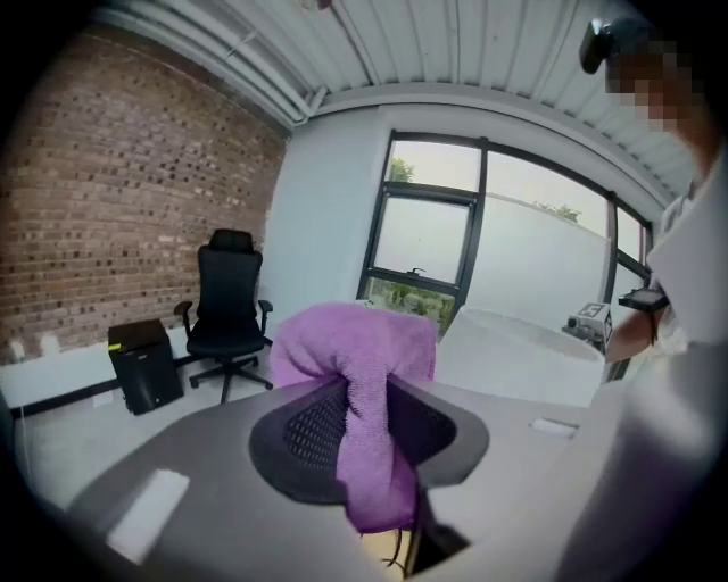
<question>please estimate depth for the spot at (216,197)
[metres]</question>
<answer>Around 1.11m.</answer>
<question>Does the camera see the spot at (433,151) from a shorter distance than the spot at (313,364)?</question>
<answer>No.</answer>
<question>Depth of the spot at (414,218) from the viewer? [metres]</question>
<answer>1.49m.</answer>
